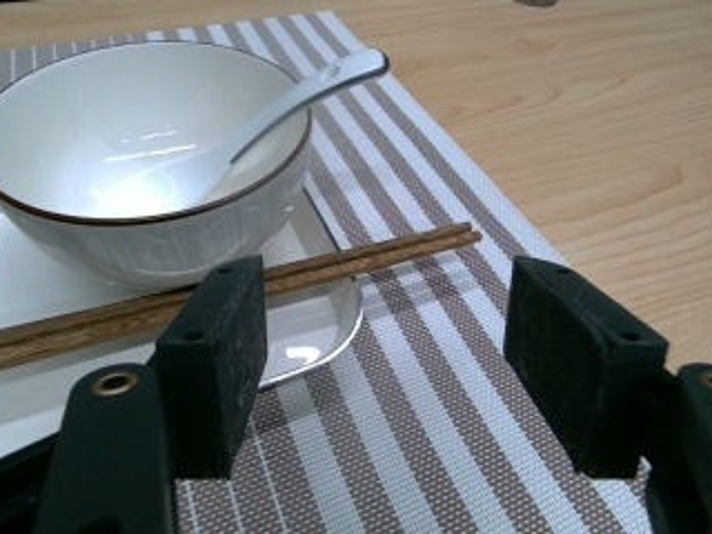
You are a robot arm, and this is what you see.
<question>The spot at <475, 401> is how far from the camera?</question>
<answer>7.4 inches, roughly.</answer>
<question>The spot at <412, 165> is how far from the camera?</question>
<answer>10.9 inches, roughly.</answer>
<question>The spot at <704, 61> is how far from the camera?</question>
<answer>15.6 inches, roughly.</answer>
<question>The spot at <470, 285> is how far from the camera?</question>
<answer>8.8 inches, roughly.</answer>
